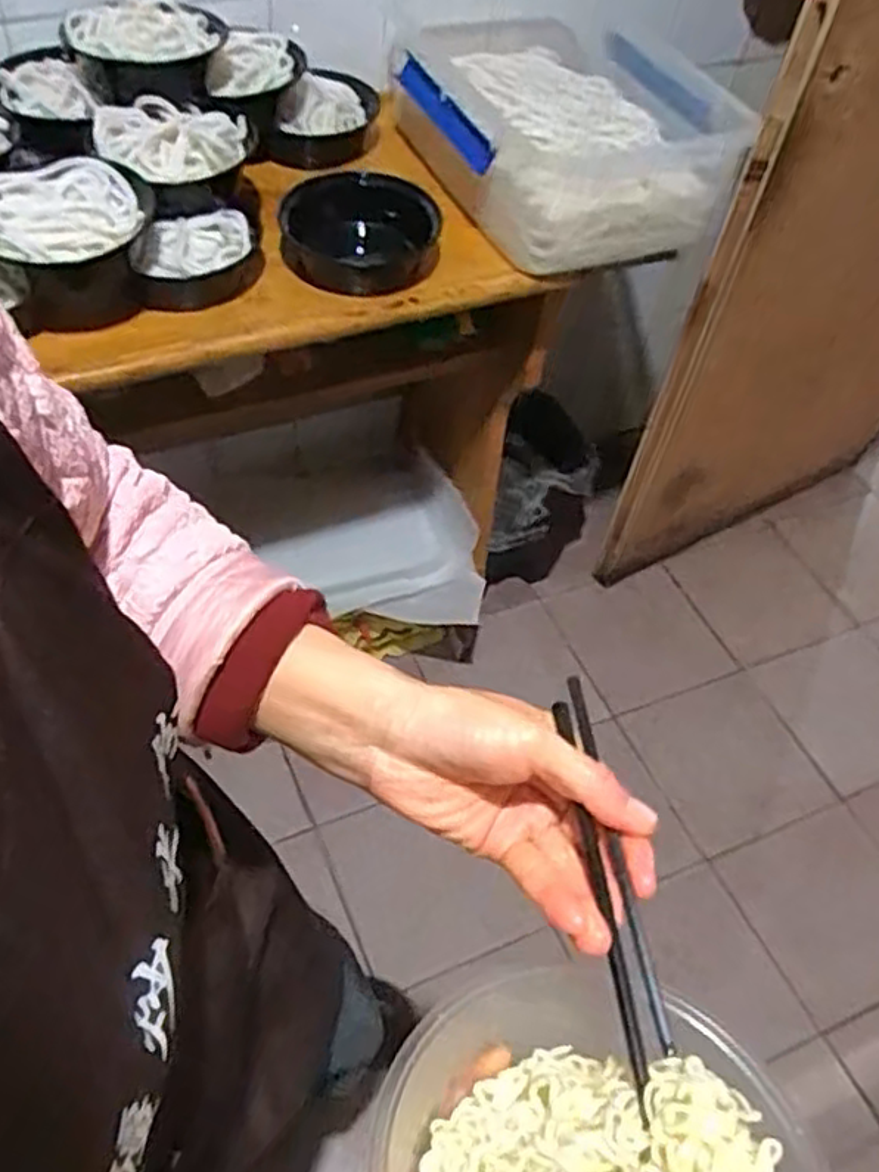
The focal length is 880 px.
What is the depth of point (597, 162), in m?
0.924
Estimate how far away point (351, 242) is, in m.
0.893
